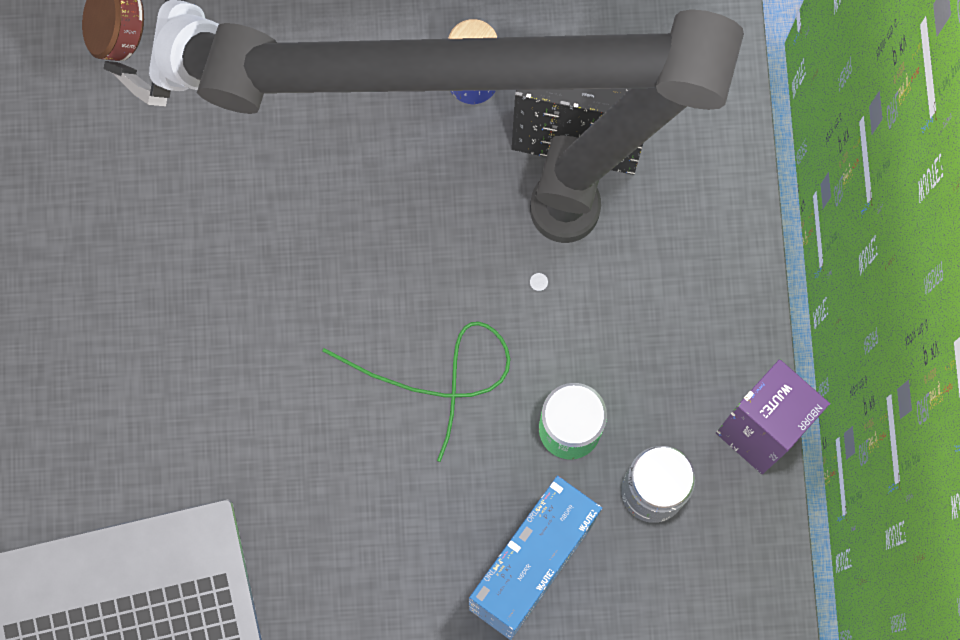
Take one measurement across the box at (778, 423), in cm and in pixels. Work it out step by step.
True size: about 7.2 cm
Edge pixels: (747, 395), (797, 440)
Size in the image = sqrt((797 - 747)^2 + (440 - 395)^2) = 67 px
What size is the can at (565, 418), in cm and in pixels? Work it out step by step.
True size: about 7.2 cm
Edge pixels: (541, 413), (603, 428)
Size in the image = sqrt((603 - 541)^2 + (428 - 413)^2) = 64 px
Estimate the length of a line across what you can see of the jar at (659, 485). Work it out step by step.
True size: about 7.3 cm
Edge pixels: (634, 460), (681, 507)
Size in the image = sqrt((681 - 634)^2 + (507 - 460)^2) = 66 px
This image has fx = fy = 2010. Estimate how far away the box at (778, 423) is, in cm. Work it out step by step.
Distance = focal length * true size / size in the image = 2010 * 7.2 / 67 = 216.0 cm
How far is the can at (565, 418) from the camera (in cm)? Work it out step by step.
Distance = focal length * true size / size in the image = 2010 * 7.2 / 64 = 226.1 cm
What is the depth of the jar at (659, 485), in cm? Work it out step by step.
Distance = focal length * true size / size in the image = 2010 * 7.3 / 66 = 222.3 cm
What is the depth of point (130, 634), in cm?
232.5
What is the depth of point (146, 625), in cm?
232.8
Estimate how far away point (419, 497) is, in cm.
237.2
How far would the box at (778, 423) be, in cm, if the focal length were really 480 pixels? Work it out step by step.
Distance = focal length * true size / size in the image = 480 * 7.2 / 67 = 51.6 cm
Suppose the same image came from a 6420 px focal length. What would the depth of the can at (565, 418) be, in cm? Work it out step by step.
Distance = focal length * true size / size in the image = 6420 * 7.2 / 64 = 722.2 cm
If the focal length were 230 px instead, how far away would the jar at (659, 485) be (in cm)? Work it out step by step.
Distance = focal length * true size / size in the image = 230 * 7.3 / 66 = 25.4 cm
